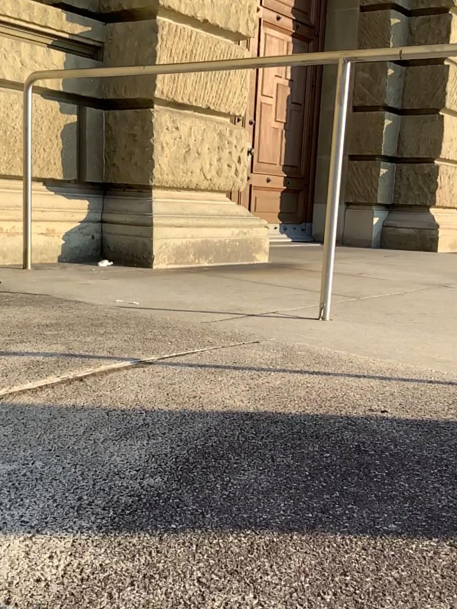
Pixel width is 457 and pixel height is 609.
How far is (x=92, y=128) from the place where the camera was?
15.7 feet

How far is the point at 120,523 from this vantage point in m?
0.95

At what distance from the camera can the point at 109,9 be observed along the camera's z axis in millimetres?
4683

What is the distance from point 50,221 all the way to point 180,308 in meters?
1.92

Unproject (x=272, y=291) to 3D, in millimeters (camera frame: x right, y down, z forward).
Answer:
(219, -65, 3743)

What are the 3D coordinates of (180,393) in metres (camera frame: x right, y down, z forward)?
(-0.10, 0.18, 1.53)

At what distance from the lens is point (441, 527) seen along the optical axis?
3.14ft

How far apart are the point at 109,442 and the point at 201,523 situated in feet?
1.05

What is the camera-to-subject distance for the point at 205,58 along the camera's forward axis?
4.88 m

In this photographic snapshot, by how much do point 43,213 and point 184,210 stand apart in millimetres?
853

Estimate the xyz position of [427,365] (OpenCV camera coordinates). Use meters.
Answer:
(0.55, 0.17, 2.06)

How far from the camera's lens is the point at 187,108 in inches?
188

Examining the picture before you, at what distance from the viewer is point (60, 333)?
208 cm

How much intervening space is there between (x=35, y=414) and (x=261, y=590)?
0.69 m

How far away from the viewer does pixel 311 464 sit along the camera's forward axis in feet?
3.84

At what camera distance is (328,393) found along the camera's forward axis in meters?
1.61

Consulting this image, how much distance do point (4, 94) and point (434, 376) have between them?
10.5 ft
